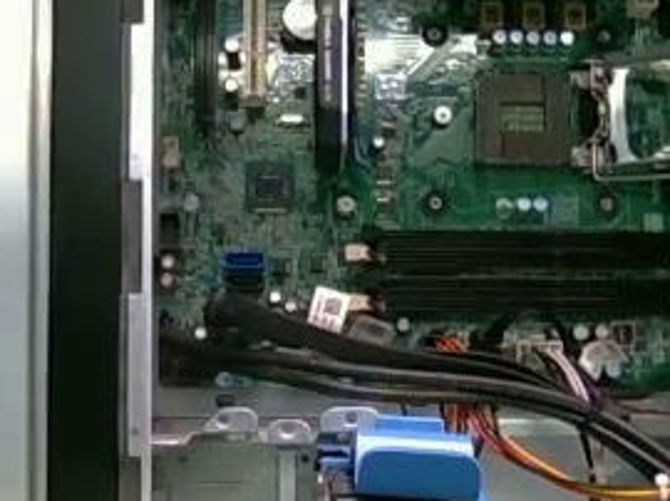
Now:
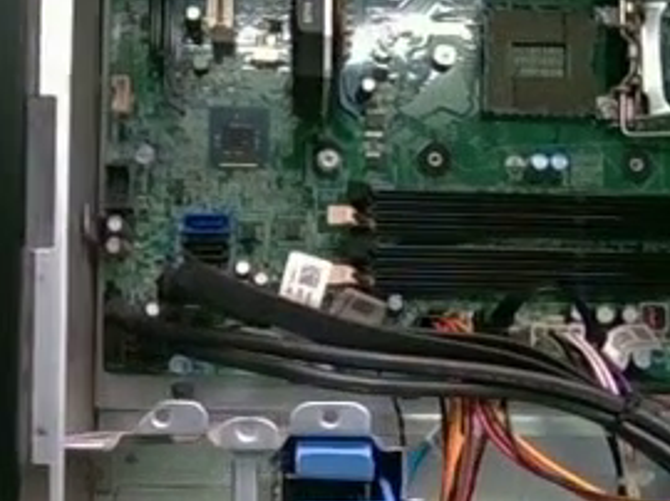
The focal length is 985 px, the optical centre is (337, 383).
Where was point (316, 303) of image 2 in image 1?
[337, 328]
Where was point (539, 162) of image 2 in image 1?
[524, 204]
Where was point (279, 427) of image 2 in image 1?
[312, 428]
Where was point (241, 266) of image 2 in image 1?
[274, 295]
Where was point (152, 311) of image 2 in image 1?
[200, 334]
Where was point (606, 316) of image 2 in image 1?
[581, 333]
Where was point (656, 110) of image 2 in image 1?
[622, 158]
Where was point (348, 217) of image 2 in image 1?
[363, 254]
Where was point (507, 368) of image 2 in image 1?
[496, 379]
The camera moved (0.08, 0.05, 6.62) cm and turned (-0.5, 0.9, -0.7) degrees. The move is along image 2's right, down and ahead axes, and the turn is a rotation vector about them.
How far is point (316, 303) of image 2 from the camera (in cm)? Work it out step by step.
Match in image 1: (337, 328)
Lens distortion: small
Without the rotation = (337, 328) rotated by (0.5, -0.9, 0.7) degrees = (322, 319)
Shift in y = 319 − 303 = 16 px
Pixels from centre = 319 − 383 = -64 px
Depth = (focal length × move down − pixels from centre × move ahead) / shift = (985 × 0.05 − (-64) × 6.62) / 16 = (49.25 − (-423.68)) / 16 = 472.93 / 16 = 29.6 cm
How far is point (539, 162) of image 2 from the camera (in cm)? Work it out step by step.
Match in image 1: (524, 204)
Lens distortion: small
Without the rotation = (524, 204) rotated by (0.5, -0.9, 0.7) degrees = (511, 198)
Shift in y = 198 − 162 = 36 px
Pixels from centre = 198 − 383 = -185 px
Depth = (focal length × move down − pixels from centre × move ahead) / shift = (985 × 0.05 − (-185) × 6.62) / 36 = (49.25 − (-1224.7)) / 36 = 1273.95 / 36 = 35.4 cm
